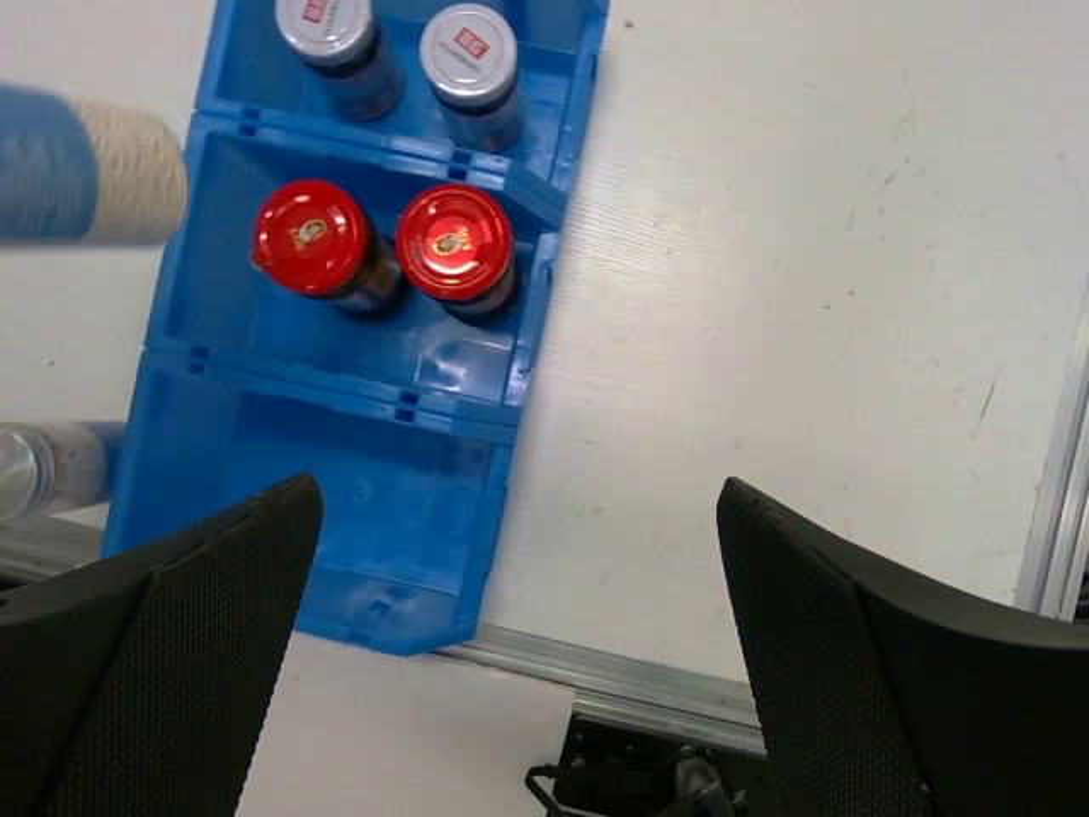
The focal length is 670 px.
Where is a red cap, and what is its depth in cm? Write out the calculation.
Position in the image: (455, 242)
Opposite edges: (399, 223), (510, 260)
Size in pixels = √((510 - 399)² + (260 - 223)²) = 117 px
True size ≈ 6.7 cm
Distance from the camera = focal length · true size / size in pixels = 670 · 6.7 / 117 = 38.4 cm
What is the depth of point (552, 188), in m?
0.445
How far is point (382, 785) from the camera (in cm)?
51.9
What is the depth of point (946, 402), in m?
0.508
